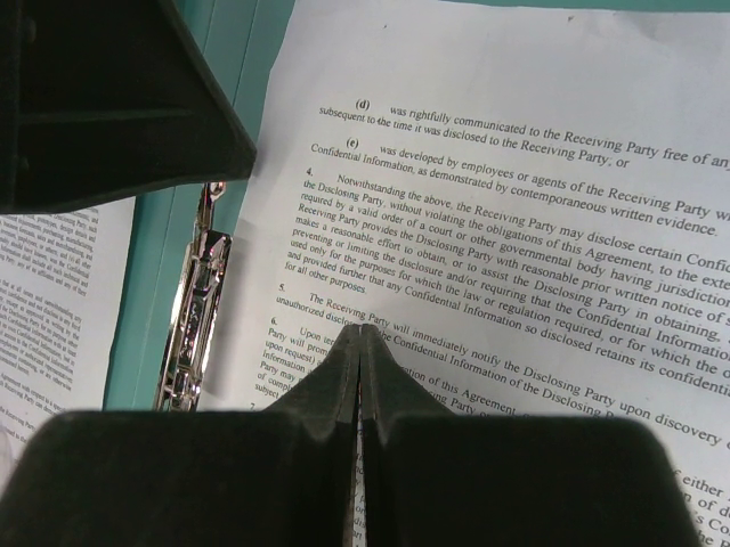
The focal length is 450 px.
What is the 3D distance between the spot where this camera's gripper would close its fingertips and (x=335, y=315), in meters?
0.01

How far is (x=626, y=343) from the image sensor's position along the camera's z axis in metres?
0.12

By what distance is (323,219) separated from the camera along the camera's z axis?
0.525ft

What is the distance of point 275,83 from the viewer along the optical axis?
0.555 ft

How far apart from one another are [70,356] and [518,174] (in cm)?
21.8

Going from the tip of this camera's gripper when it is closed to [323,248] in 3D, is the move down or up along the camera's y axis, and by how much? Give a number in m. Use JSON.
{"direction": "up", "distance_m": 0.030}

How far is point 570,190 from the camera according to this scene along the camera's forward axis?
0.421 ft

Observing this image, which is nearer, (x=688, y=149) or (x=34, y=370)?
(x=688, y=149)

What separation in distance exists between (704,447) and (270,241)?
0.15m

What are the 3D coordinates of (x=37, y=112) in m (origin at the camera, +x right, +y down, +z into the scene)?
(-0.068, -0.035, 0.092)

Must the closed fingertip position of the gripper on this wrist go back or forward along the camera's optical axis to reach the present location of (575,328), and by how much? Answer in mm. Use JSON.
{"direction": "back", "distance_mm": 22}

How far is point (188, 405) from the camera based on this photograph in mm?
171

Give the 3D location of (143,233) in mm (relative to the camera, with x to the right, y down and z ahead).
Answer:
(-98, -20, 197)

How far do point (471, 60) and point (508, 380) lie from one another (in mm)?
100

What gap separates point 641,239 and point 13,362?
11.47 inches

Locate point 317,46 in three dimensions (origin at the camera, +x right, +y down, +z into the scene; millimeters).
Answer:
(-17, -85, 162)

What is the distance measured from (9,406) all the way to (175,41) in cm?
22.9

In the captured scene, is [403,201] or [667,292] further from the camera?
[403,201]

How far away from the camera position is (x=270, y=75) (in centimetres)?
17.0

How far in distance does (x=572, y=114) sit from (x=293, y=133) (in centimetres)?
9.4

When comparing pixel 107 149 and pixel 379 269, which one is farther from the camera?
pixel 379 269

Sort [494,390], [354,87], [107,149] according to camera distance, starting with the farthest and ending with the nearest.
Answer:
1. [354,87]
2. [494,390]
3. [107,149]

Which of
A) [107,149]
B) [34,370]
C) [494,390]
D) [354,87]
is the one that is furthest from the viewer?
[34,370]

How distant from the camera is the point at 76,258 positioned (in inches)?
8.45

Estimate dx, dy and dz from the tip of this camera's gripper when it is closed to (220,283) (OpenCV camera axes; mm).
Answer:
(-54, -17, 22)

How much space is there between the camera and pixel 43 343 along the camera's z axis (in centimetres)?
22.5

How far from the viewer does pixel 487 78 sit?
0.453ft
